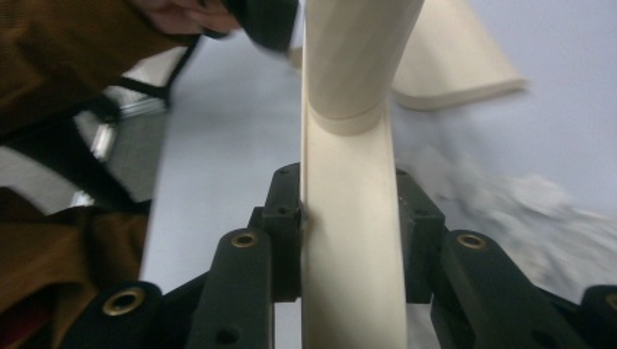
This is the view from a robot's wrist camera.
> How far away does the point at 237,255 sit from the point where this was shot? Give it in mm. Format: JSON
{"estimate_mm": 68}
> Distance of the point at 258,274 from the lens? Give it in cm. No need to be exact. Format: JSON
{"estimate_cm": 6}
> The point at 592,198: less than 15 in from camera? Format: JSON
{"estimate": true}
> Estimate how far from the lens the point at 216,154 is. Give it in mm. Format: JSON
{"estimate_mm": 292}
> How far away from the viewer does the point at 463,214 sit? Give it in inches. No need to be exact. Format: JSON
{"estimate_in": 8}
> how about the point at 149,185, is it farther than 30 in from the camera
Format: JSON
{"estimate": true}
